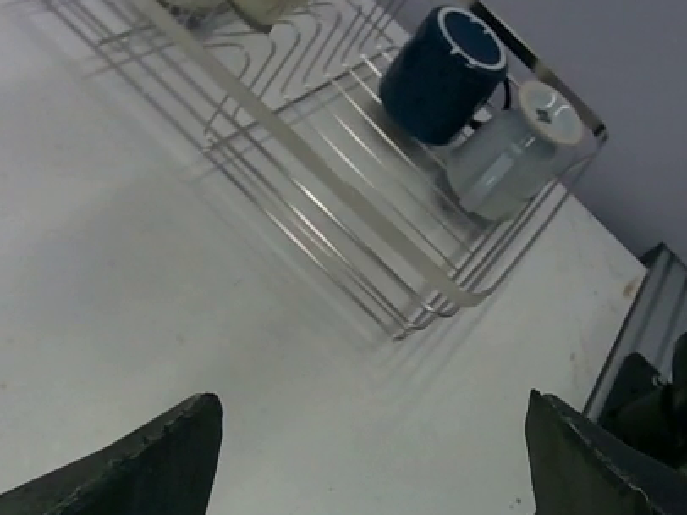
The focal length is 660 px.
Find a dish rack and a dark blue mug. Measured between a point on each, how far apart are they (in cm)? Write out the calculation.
Dish rack: at (278, 90), depth ≈ 56.7 cm
Dark blue mug: at (450, 68), depth ≈ 54.3 cm
Offset in the image plane ≈ 14.7 cm
Depth offset = 56.7 − 54.3 = 2.4 cm
Distance = √(offset in the image plane² + depth offset²) = √(14.7² + 2.4²) = 14.9 cm
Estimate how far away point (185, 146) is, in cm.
48.9
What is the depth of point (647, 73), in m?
0.672
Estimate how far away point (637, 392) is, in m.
0.609
